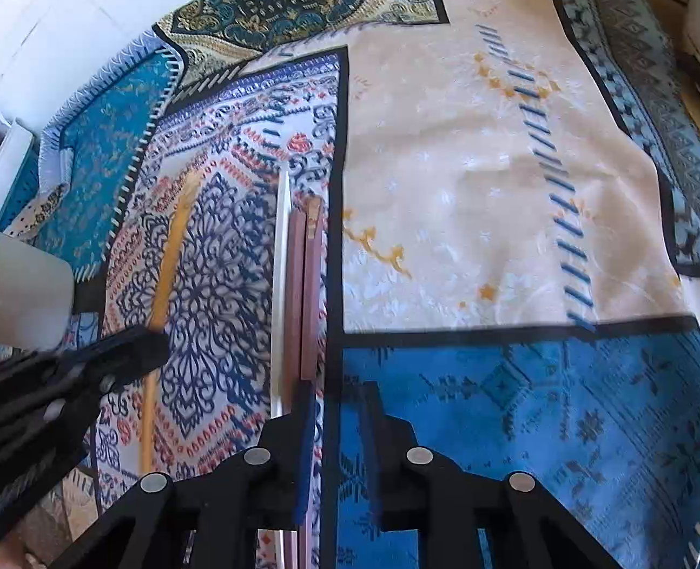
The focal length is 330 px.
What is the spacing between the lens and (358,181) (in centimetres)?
15.3

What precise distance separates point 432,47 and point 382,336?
18.5cm

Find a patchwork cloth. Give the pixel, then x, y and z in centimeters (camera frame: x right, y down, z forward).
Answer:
[477,197], at (5.6, -3.9, 13.7)

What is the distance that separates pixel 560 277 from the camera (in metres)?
0.118

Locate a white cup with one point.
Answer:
[20, 299]

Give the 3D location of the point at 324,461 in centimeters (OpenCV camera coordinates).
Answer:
(-1.0, 7.2, 12.2)

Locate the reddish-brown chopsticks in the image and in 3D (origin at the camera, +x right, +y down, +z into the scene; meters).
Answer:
(306, 289), at (-0.018, 0.002, 0.142)

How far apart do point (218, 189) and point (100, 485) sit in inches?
8.50

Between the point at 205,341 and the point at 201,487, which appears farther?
the point at 205,341

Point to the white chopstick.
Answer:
(279, 278)

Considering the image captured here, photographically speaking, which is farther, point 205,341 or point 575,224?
point 205,341

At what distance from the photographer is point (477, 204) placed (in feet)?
0.446

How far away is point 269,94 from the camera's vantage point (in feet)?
0.640

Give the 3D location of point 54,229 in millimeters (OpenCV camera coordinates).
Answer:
(-319, -70, 255)

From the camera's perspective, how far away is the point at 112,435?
0.513 ft

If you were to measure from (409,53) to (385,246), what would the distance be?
140 mm

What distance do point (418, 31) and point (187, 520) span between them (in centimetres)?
27.9

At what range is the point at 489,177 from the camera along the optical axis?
0.453ft

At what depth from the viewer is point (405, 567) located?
0.325ft

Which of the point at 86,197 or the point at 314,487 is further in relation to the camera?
the point at 86,197

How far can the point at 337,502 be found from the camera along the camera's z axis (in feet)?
0.380
